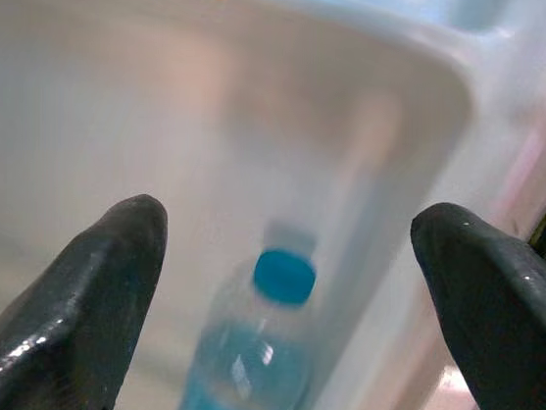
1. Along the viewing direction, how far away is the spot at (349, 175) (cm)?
17.6 cm
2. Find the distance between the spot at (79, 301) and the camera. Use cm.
6.1 cm
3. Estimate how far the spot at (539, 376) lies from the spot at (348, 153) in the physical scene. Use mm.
121 mm
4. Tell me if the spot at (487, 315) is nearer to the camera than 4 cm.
nope
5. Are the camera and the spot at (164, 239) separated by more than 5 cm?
yep
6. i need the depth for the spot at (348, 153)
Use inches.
6.8 in
